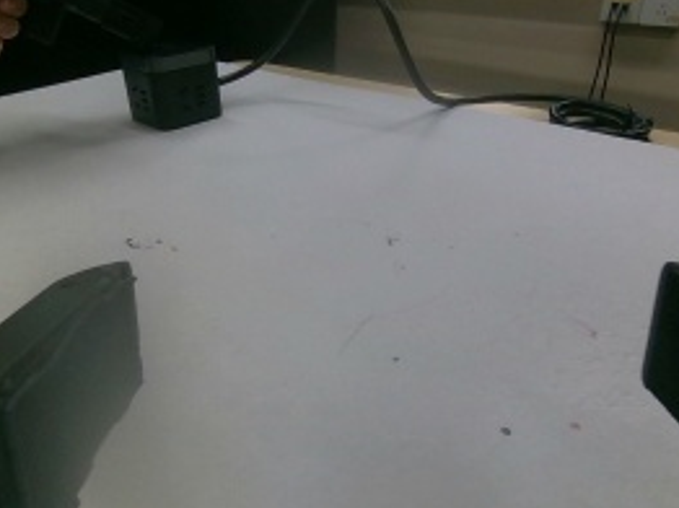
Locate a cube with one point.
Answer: column 169, row 84
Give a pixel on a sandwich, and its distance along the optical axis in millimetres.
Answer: No sandwich in view
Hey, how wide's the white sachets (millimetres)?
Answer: Can't see any white sachets
